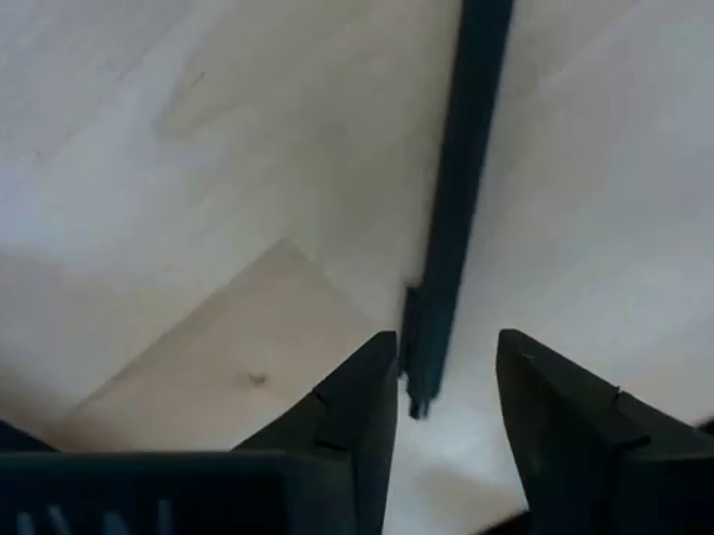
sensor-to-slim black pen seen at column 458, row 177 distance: 11.2cm
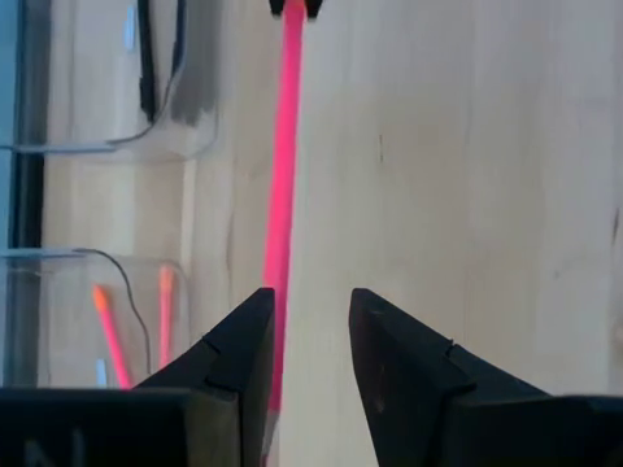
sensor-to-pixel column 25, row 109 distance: 38.1cm
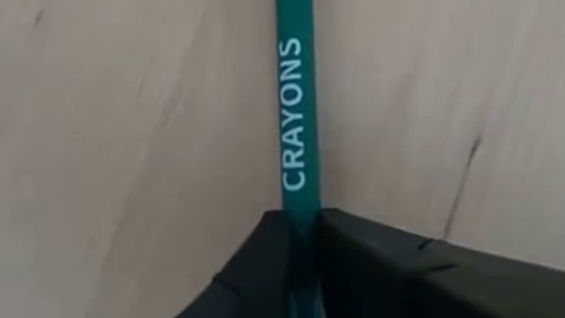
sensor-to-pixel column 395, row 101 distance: 9.1cm
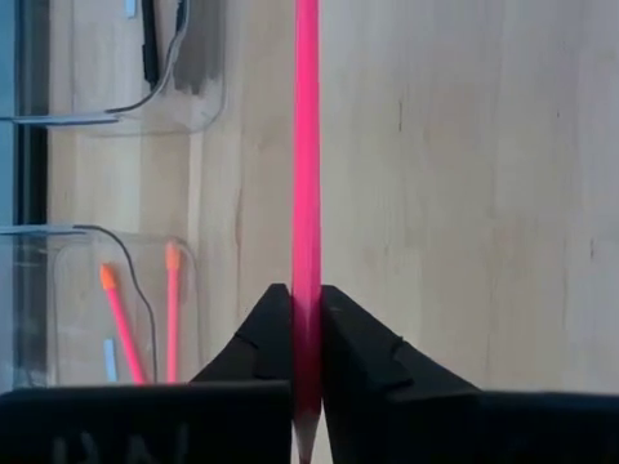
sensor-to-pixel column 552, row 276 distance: 30.2cm
